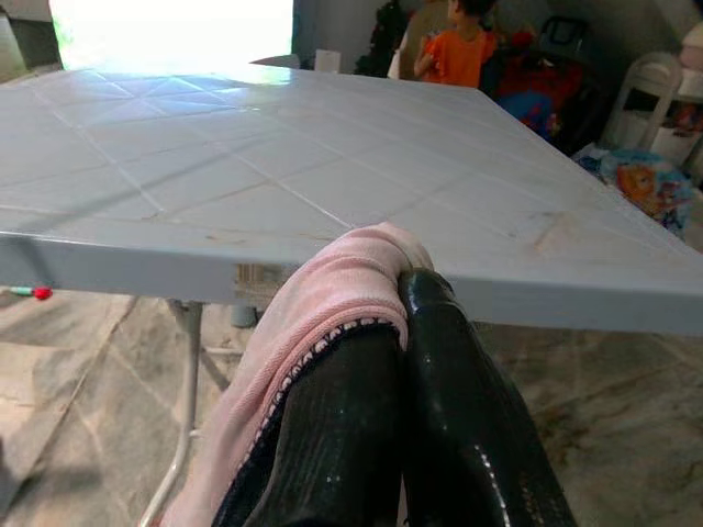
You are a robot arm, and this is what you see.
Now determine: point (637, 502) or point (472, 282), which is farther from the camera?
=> point (637, 502)
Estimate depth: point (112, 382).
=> approx. 110.5cm
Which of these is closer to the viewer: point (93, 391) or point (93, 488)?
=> point (93, 488)
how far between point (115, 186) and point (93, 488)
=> approx. 79.9cm
